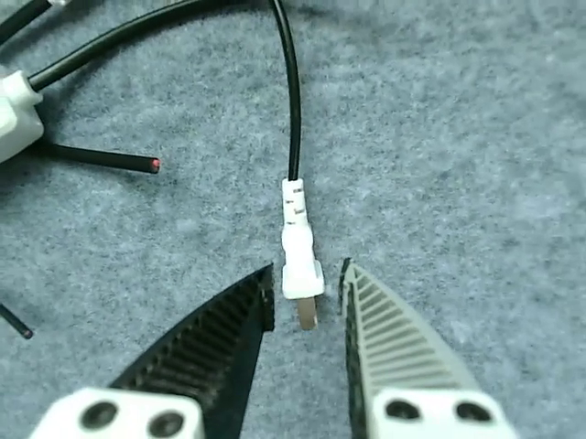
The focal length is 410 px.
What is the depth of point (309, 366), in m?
0.17
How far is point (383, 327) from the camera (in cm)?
9.9
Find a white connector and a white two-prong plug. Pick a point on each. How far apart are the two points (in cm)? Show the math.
White connector: pixel (14, 110), depth ≈ 13.7 cm
White two-prong plug: pixel (301, 269), depth ≈ 14.4 cm
Difference in the image plane ≈ 11.0 cm
Depth difference = 14.4 - 13.7 = 0.7 cm
Straight-line distance = sqrt(difference in the image plane^2 + depth difference^2) = sqrt(11.0^2 + 0.7^2) = 11.0 cm
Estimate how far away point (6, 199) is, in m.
0.17
